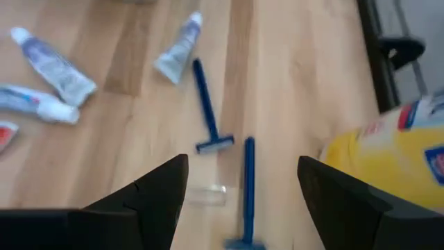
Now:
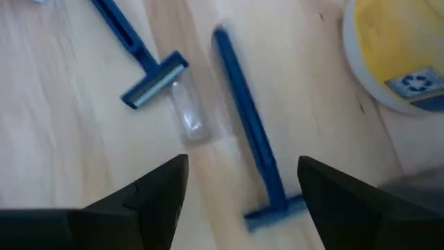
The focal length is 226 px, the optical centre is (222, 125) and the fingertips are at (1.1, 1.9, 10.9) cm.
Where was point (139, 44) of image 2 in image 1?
[213, 122]
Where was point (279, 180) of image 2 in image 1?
[252, 227]
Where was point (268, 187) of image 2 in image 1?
[245, 228]
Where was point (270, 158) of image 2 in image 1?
[252, 211]
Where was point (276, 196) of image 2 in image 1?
[247, 235]
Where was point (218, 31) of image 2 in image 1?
[248, 140]
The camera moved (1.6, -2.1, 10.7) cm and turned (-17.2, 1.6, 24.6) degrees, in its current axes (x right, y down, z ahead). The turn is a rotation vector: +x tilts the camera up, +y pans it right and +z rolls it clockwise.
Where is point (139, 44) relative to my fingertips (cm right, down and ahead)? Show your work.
In image 1: (213, 122)
Lens distortion: small
Without the rotation = (213, 122) rotated by (17.2, -1.6, -24.6) degrees = (191, 60)
Shift in x = 191 - 139 = 52 px
Pixels from centre = 191 - 222 = -31 px
Depth = (focal length * move right - pixels from centre * move ahead) / shift = (226 * 1.6 - (-31) * 10.7) / 52 = (361.6 - (-331.7)) / 52 = 693.3 / 52 = 13.3 cm
Right of the camera = (x - centre x) * depth / focal length = (139 - 222) * 13.3 / 226 = -4.9 cm
Down from the camera = (y - centre y) * depth / focal length = (44 - 125) * 13.3 / 226 = -4.8 cm
From the fingertips = (right, down, depth) - fingertips = (-4.9, -4.8, 13.3) - (1.1, 1.9, 10.9) = (-6.0, -6.7, 2.4) cm
Between the fingers? no
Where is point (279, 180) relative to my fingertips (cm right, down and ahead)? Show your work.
In image 1: (252, 227)
Lens distortion: small
Without the rotation = (252, 227) rotated by (17.2, -1.6, -24.6) degrees = (267, 136)
Shift in y = 136 - 180 = -44 px
Pixels from centre = 136 - 125 = 11 px
Depth = (focal length * move down - pixels from centre * move ahead) / shift = (226 * (-2.1) - 11 * 10.7) / (-44) = (-474.6 - 117.7) / (-44) = -592.3 / (-44) = 13.5 cm
Right of the camera = (x - centre x) * depth / focal length = (279 - 222) * 13.5 / 226 = 3.4 cm
Down from the camera = (y - centre y) * depth / focal length = (180 - 125) * 13.5 / 226 = 3.3 cm
From the fingertips = (right, down, depth) - fingertips = (3.4, 3.3, 13.5) - (1.1, 1.9, 10.9) = (2.3, 1.4, 2.6) cm
Between the fingers? no
